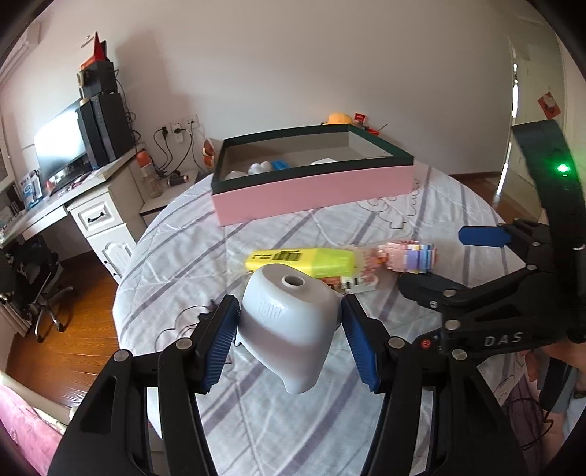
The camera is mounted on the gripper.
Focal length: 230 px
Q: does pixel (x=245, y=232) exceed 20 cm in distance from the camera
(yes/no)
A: Yes.
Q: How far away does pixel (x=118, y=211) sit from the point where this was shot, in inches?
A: 30.9 in.
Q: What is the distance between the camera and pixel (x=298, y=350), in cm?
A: 8.5 cm.
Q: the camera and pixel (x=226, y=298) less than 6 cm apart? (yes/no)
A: No.
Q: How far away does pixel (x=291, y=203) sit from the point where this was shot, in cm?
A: 27.6 cm.
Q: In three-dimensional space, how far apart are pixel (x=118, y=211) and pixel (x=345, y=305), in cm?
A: 104.0 cm.
